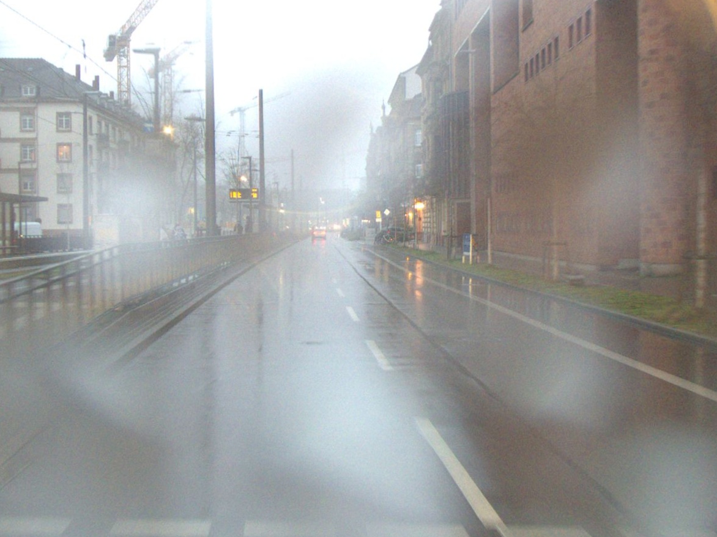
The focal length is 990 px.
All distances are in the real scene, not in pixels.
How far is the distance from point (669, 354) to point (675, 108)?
6576 millimetres

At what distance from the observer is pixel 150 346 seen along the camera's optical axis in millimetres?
12958

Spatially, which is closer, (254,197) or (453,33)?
(254,197)

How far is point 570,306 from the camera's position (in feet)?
86.8

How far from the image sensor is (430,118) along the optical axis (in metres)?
75.4

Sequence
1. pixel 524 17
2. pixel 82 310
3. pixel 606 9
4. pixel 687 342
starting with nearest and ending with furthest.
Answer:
pixel 82 310 → pixel 687 342 → pixel 606 9 → pixel 524 17

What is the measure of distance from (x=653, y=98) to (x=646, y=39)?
1.64 metres

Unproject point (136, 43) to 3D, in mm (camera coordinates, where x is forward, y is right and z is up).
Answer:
(18943, -4342, 4192)

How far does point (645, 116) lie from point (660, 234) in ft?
10.7

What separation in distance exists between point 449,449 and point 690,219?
27.7 metres

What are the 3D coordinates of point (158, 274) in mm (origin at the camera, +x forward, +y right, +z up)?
(17949, -3666, -105)

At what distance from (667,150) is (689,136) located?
770mm

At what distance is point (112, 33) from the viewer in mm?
18950

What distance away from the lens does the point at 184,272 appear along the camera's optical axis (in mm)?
21736

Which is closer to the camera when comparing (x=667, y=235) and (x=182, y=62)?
(x=182, y=62)

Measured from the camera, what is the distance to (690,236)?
3288 cm

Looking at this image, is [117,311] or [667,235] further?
[667,235]

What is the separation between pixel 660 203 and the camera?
28295 millimetres

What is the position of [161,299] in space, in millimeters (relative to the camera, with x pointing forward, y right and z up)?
(17752, -3573, -524)

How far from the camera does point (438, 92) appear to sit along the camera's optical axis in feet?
248

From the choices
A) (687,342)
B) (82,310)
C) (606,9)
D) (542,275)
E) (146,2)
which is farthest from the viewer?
(606,9)

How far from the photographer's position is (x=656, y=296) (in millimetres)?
22579

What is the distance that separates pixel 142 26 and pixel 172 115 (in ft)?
5.75
